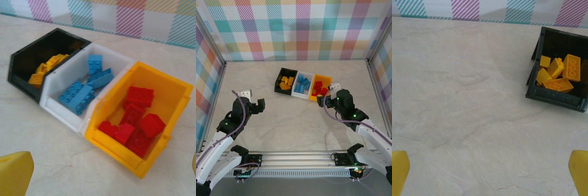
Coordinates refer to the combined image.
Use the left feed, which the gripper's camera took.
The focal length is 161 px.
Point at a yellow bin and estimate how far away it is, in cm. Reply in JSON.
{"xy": [120, 151], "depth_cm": 25.5}
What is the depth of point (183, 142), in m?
0.308
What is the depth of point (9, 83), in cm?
37.2
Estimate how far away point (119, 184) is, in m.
0.266
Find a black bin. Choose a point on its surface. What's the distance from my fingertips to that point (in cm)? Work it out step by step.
Where the fingertips would meet: at (112, 158), depth ≈ 9.3 cm
Black bin: at (22, 87), depth ≈ 35.6 cm
Forward = object depth − fingertip depth = 35.6 − 9.3 = 26.3 cm
Right of the fingertips ≈ -19.8 cm
Down from the fingertips ≈ -5.9 cm
Straight-line distance = √(forward² + right² + down²) = √(26.3² + (-19.8)² + (-5.9)²) = 33.4 cm
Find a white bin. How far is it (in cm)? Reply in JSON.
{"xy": [58, 110], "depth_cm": 30.7}
